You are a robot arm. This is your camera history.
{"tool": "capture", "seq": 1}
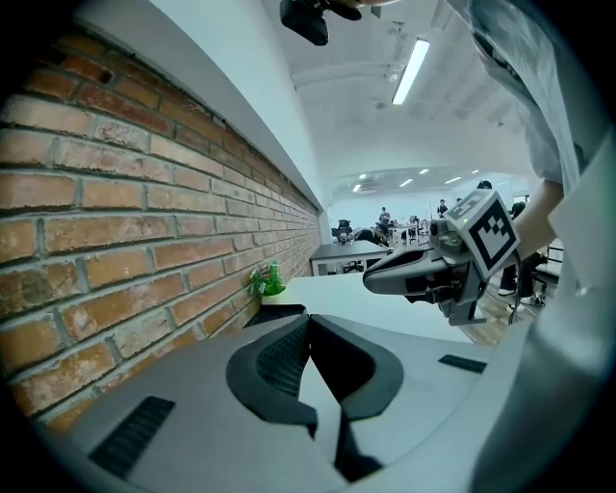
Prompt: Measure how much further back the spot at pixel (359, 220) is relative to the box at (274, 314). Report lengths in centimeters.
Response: 445.7

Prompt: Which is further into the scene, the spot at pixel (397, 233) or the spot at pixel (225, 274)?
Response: spot at pixel (397, 233)

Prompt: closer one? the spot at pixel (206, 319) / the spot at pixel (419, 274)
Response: spot at pixel (419, 274)

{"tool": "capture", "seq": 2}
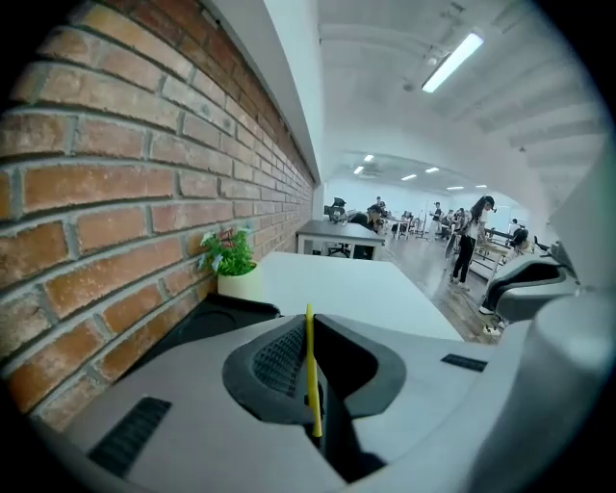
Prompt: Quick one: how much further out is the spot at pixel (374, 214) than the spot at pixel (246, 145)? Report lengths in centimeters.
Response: 216.9

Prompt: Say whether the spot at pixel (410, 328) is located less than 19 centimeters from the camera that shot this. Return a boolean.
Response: False

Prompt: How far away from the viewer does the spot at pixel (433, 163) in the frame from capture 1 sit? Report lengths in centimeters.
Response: 262.4

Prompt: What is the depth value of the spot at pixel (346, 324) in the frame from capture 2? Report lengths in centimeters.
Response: 8.7

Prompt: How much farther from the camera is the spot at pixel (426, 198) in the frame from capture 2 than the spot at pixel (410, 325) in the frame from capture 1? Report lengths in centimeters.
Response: 406.4

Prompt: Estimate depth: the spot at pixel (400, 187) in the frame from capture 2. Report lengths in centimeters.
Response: 437.4

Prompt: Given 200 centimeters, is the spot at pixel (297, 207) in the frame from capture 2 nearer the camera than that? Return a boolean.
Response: True

